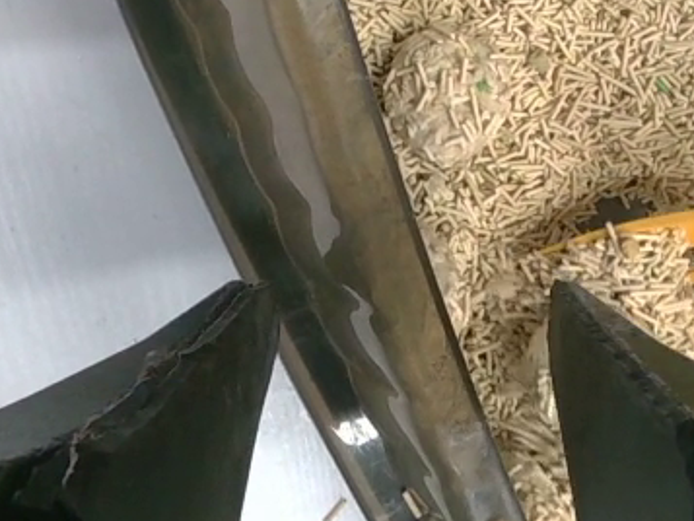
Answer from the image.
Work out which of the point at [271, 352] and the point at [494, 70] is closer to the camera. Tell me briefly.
Should be the point at [271, 352].

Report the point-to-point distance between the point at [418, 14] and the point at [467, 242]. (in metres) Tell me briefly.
Best guess: 0.064 m.

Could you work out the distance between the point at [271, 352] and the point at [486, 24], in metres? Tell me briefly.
Straight line: 0.112 m.

